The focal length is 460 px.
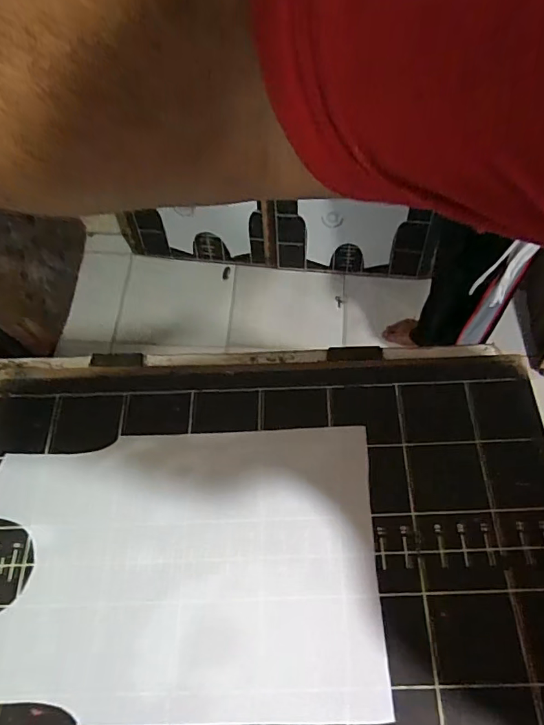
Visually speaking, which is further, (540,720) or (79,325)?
(79,325)

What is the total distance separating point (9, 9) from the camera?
196mm

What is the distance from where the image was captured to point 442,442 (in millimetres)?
612

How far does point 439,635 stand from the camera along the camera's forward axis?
456 millimetres

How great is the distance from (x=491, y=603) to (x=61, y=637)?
20.21 inches

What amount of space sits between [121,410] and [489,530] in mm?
534

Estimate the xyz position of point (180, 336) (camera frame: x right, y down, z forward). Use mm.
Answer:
(-308, -33, 1703)

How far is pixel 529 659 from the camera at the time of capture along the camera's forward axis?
0.428 m

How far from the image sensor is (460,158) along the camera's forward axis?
0.657 feet

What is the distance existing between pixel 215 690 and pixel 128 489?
276 mm

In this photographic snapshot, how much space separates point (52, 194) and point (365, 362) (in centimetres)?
53.6

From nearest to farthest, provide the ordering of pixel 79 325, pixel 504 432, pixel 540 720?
pixel 540 720, pixel 504 432, pixel 79 325

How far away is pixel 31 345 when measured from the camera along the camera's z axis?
159.9 cm

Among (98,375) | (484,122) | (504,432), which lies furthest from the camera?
(98,375)

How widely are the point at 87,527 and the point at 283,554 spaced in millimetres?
260

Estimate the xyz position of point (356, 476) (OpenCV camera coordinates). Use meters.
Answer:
(0.115, 0.166, 0.588)

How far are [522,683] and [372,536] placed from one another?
22.5 centimetres

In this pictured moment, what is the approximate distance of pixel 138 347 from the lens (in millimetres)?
1693

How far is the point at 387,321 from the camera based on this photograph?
1718 millimetres

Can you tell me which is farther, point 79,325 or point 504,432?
point 79,325

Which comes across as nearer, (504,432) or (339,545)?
(339,545)

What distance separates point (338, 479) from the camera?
23.18 inches

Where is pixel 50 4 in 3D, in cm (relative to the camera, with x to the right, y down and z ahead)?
(-7.2, -11.0, 19.3)
